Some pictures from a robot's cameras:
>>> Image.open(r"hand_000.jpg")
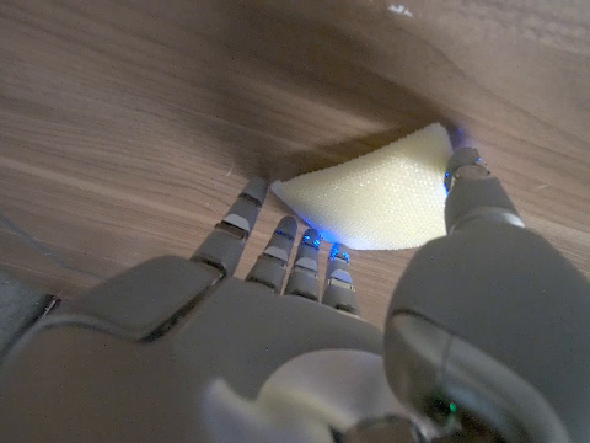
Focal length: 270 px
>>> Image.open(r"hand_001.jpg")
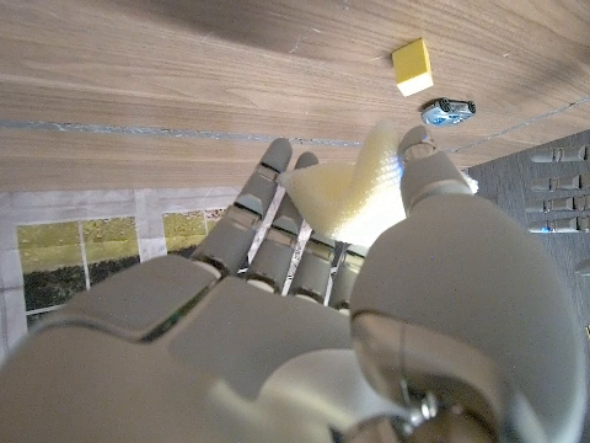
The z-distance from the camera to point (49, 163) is 36.4 centimetres.
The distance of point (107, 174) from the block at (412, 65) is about 42.2 centimetres.
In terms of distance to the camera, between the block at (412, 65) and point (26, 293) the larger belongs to point (26, 293).
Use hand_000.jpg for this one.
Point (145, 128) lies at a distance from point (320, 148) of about 11.5 centimetres.
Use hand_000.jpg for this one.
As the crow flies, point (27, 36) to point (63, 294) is 67.7 centimetres.
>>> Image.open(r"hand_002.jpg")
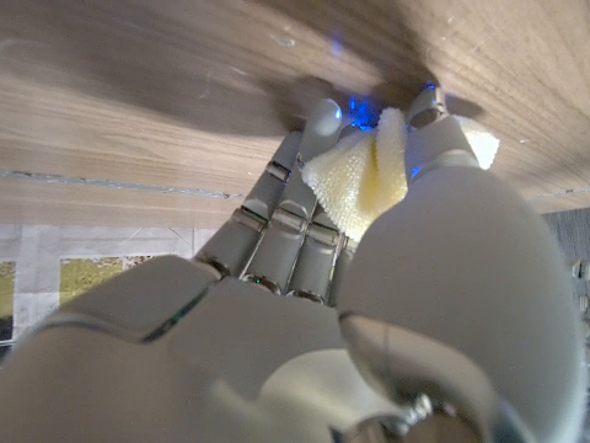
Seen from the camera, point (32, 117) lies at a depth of 13.7 centimetres.
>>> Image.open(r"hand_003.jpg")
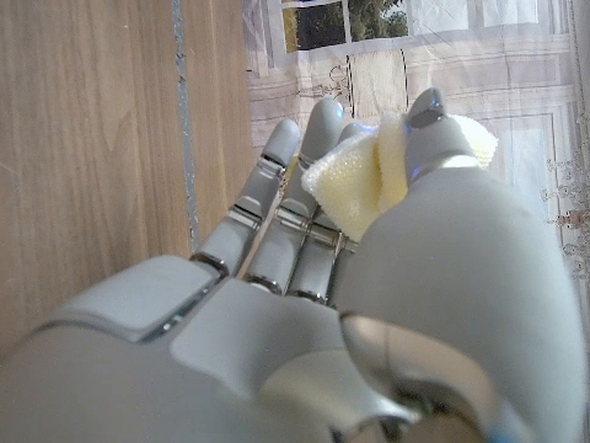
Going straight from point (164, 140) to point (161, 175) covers 2.8 centimetres.
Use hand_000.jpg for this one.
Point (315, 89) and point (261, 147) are 5.3 centimetres apart.
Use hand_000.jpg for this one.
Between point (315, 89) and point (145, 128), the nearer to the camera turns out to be point (315, 89).
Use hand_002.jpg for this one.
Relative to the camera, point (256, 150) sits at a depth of 17.4 centimetres.
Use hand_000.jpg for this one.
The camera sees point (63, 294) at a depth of 66.7 centimetres.
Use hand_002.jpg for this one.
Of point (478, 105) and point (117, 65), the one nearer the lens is point (117, 65).
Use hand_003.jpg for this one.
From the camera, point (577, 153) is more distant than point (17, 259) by 33.5 centimetres.
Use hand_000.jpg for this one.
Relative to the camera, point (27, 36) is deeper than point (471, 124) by 3.4 centimetres.
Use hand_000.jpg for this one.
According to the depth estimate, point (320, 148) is 16.2 centimetres from the camera.
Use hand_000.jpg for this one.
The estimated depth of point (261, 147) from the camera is 17.4 centimetres.
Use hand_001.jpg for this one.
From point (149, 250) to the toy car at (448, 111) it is 50.9 centimetres.
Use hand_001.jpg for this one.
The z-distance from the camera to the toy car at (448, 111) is 29.9 centimetres.
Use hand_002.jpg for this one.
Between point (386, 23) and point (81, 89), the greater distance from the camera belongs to point (81, 89).
